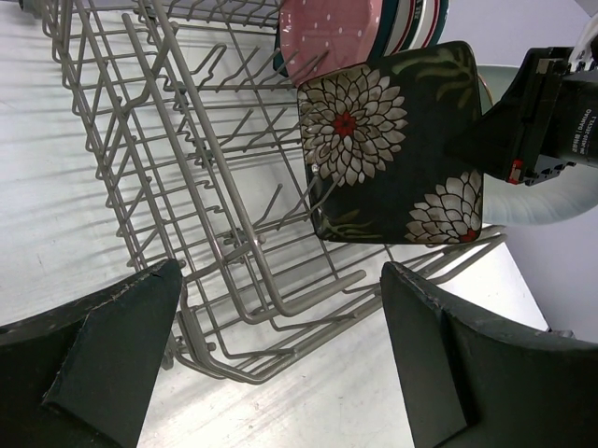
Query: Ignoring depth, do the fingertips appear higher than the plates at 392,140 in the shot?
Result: No.
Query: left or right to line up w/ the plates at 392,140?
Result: Right.
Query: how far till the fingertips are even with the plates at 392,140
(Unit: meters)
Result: 0.237 m.
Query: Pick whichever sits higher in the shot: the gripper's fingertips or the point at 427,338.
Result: The gripper's fingertips.
